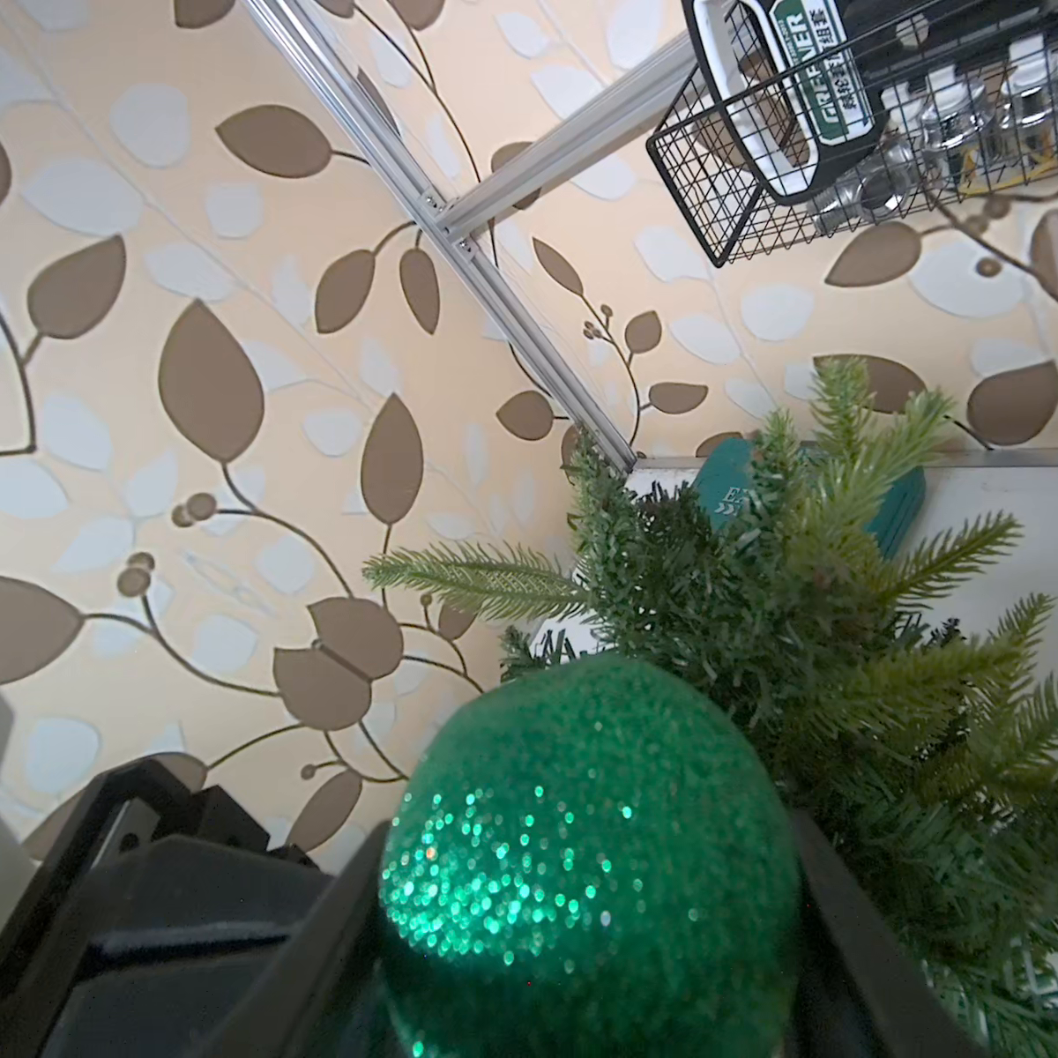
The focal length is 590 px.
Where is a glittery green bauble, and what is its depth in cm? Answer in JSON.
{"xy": [592, 883], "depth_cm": 6.6}
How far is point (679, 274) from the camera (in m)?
0.626
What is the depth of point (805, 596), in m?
0.163
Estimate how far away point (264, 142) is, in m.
0.633
